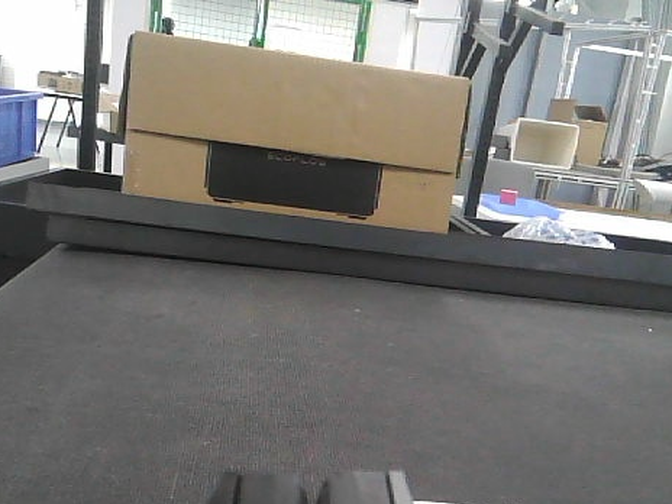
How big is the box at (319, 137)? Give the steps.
True size ≈ 45.6 cm
Edge pixels: (127, 111), (458, 157)
Size in the image = √((458 - 127)² + (157 - 111)²) = 334 px
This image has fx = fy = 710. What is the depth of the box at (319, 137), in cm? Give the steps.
Distance from the camera = focal length × true size / size in the image = 710 × 45.6 / 334 = 96.9 cm
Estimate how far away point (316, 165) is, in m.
0.986
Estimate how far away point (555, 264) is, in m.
1.017
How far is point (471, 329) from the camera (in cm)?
83.7
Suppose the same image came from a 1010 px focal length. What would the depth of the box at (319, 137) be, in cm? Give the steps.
Distance from the camera = focal length × true size / size in the image = 1010 × 45.6 / 334 = 137.9 cm
